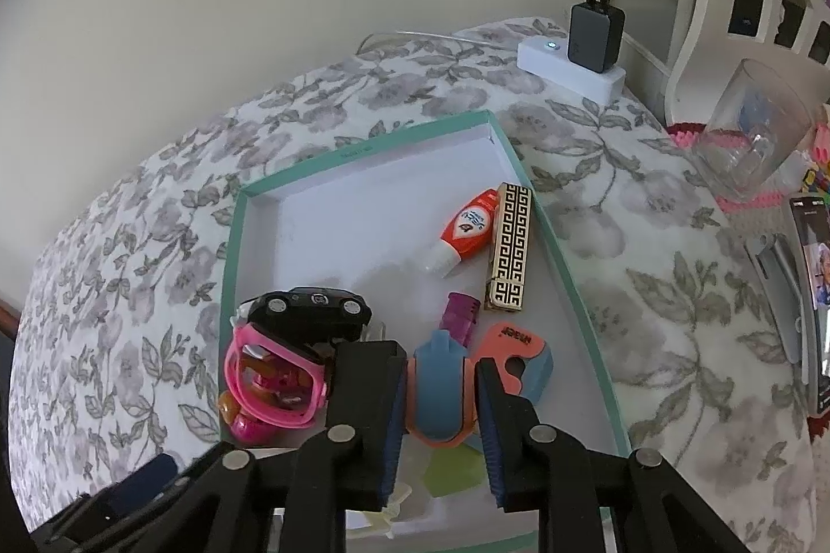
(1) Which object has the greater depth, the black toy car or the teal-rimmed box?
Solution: The teal-rimmed box lies farther out.
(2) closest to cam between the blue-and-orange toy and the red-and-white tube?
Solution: The closer one is the blue-and-orange toy.
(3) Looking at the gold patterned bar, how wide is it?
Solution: roughly 22 mm
